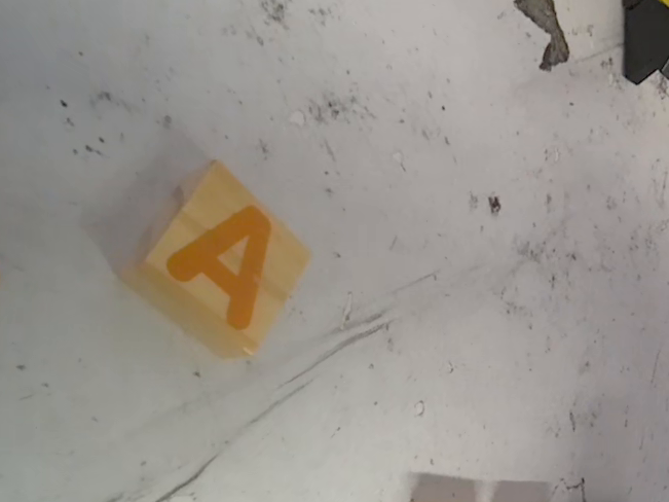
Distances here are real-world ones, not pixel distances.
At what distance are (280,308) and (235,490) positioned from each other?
44mm

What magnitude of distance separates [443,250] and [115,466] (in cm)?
11.3

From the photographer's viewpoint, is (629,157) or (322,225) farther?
(629,157)

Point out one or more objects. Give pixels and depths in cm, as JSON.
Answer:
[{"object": "block", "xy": [222, 263], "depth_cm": 16.2}]

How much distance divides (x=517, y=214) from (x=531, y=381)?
0.06 meters

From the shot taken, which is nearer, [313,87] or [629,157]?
[313,87]

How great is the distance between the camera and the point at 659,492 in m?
0.28

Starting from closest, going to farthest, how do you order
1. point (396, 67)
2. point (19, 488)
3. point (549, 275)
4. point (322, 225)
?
point (19, 488)
point (322, 225)
point (396, 67)
point (549, 275)

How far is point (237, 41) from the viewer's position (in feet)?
0.62

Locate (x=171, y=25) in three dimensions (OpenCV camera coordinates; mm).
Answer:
(-35, -47, 180)

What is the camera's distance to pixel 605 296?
271mm

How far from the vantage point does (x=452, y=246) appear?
22.3 cm

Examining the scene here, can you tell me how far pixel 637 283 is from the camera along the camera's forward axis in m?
0.29

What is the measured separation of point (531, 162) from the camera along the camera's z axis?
25.2cm

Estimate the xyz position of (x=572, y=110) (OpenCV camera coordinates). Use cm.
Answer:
(9.5, -5.1, 27.1)

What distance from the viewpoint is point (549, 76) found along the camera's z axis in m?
0.26

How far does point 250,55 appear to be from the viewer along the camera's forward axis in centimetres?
19.1

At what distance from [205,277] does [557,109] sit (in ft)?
0.54
